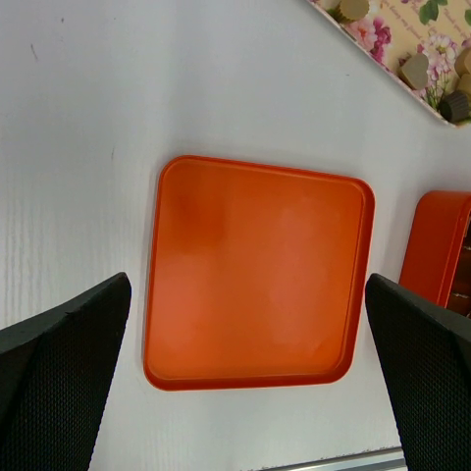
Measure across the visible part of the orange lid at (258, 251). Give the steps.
Physical size ≈ 18.8 cm
Endpoints: (243, 387), (269, 166)
Apparent size = √((269 - 243)² + (387 - 166)²) = 223 px
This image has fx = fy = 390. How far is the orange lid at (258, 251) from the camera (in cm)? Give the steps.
Depth = focal length · physical size / apparent size = 390 · 18.8 / 223 = 32.9 cm
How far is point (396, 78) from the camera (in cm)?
32.8
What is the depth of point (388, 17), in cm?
32.3
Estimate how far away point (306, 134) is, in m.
0.32
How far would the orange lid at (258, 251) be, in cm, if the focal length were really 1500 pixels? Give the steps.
Depth = focal length · physical size / apparent size = 1500 · 18.8 / 223 = 126.5 cm
